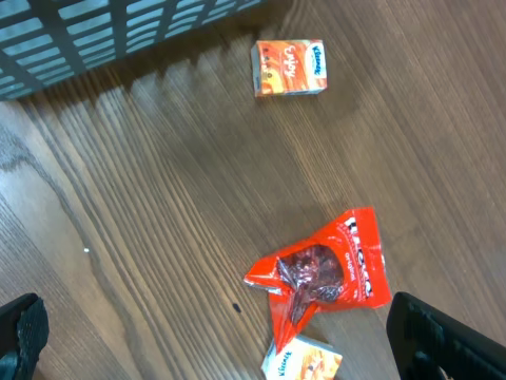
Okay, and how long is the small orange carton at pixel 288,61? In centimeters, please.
7.6 centimeters
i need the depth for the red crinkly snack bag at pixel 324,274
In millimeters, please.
342 millimeters
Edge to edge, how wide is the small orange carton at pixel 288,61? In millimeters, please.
54 millimeters
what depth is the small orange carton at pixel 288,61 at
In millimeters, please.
347 millimeters
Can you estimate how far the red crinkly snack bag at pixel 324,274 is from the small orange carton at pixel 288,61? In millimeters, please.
218 millimeters
